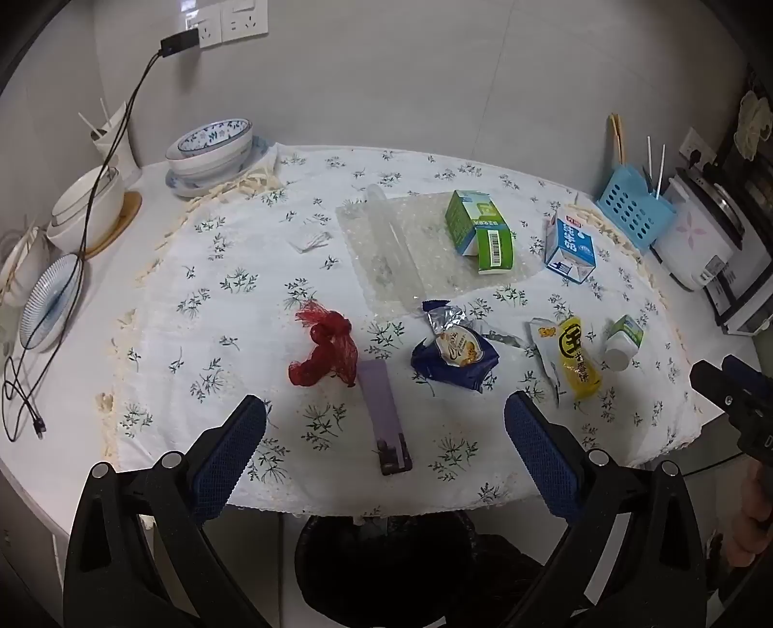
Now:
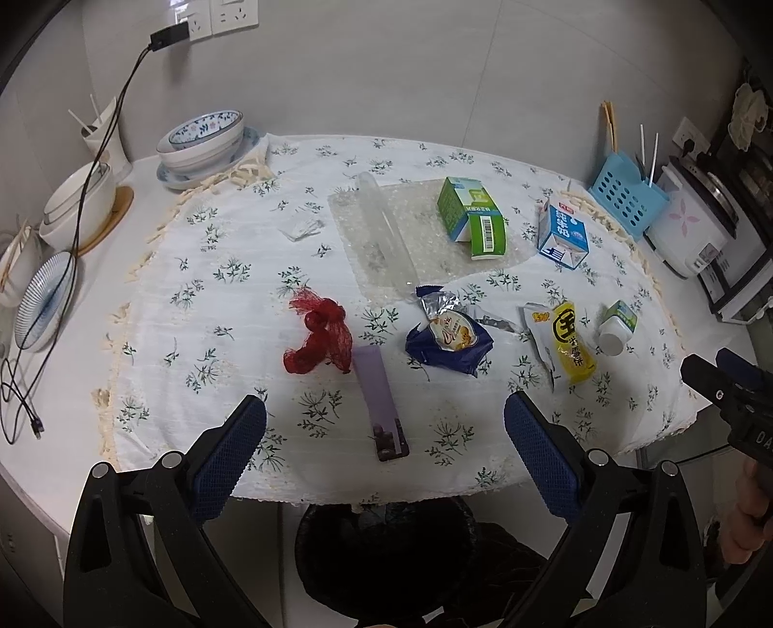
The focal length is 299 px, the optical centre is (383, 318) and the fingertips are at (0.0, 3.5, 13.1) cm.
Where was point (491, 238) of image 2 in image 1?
[498, 253]
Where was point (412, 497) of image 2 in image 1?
[414, 511]
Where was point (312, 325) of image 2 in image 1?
[318, 338]
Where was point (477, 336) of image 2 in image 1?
[483, 352]
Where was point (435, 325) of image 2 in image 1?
[441, 340]
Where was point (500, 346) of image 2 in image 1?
[506, 362]
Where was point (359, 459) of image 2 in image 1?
[362, 472]
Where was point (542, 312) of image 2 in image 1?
[548, 327]
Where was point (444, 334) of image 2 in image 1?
[449, 349]
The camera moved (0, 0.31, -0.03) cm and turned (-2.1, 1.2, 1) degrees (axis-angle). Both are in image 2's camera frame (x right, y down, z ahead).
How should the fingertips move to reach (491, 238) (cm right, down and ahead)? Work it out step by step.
In image 1: (498, 253)
Lens distortion: small
Without the rotation = (498, 253) rotated by (2.1, -1.2, -1) degrees = (491, 240)
Disparity in y = 240 - 238 = 2 px, too small to triangulate
Depth ≈ 31.8 cm
Right of the camera ≈ 12.3 cm
Down from the camera ≈ -9.1 cm
Offset = (right, down, depth) - fingertips = (12.3, -9.1, 31.8) - (0.0, 3.5, 13.1) = (12.3, -12.6, 18.7) cm
Between the fingers? no
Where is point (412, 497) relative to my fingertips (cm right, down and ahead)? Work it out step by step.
In image 1: (414, 511)
Lens distortion: too large to triangulate
Depth ≈ 21.6 cm
Right of the camera ≈ 2.4 cm
Down from the camera ≈ 15.0 cm
Offset = (right, down, depth) - fingertips = (2.4, 15.0, 21.6) - (0.0, 3.5, 13.1) = (2.4, 11.5, 8.5) cm
Between the fingers? no
